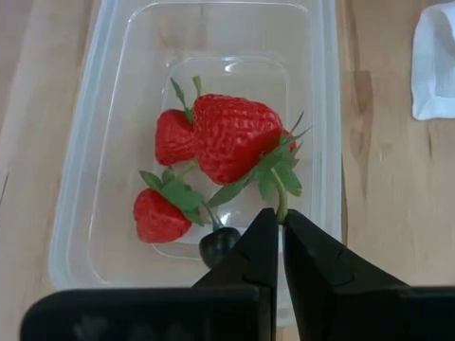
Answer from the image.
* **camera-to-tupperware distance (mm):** 198
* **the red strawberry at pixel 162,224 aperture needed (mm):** 28
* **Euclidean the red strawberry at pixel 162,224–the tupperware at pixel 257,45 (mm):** 125
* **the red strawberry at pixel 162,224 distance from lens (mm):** 151
